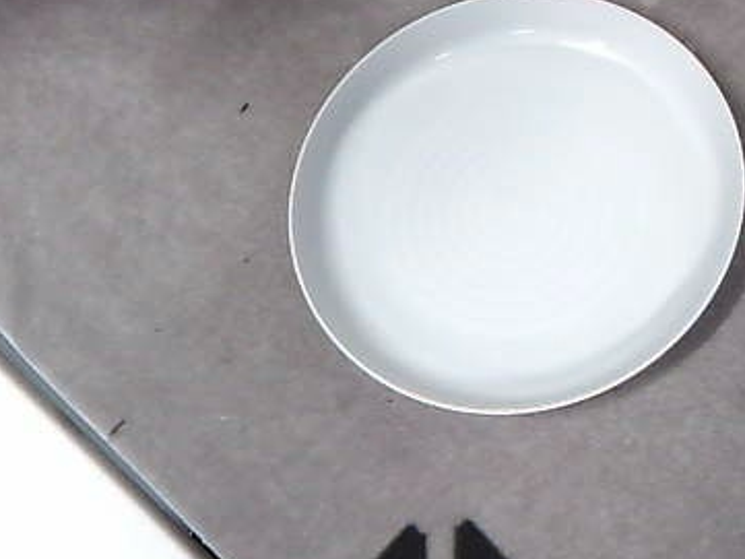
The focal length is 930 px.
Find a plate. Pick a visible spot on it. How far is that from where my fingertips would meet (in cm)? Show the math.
Where the fingertips would meet: at (442, 554), depth ~ 12.3 cm
Plate: at (521, 196), depth ~ 39.3 cm
Ahead = object depth - fingertip depth = 39.3 - 12.3 = 27.0 cm
Right of the fingertips ~ 3.5 cm
Down from the fingertips ~ -8.7 cm
Straight-line distance = sqrt(ahead**2 + right**2 + down**2) = sqrt(27.0**2 + 3.5**2 + (-8.7)**2) = 28.6 cm
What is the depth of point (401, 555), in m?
0.110
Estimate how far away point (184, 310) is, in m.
0.417
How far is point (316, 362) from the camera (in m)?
0.396
